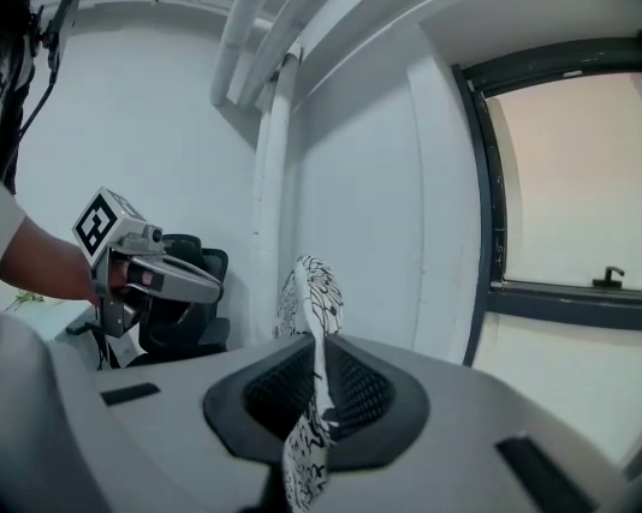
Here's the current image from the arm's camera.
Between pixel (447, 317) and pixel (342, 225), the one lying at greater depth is pixel (342, 225).
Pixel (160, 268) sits 156 millimetres from the camera.
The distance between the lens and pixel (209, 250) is 919 millimetres.
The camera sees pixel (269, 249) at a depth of 740 millimetres.
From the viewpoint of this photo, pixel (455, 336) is 346 millimetres away.
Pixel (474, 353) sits 489 millimetres from the camera.
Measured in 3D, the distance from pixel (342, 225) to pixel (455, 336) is 497 millimetres.
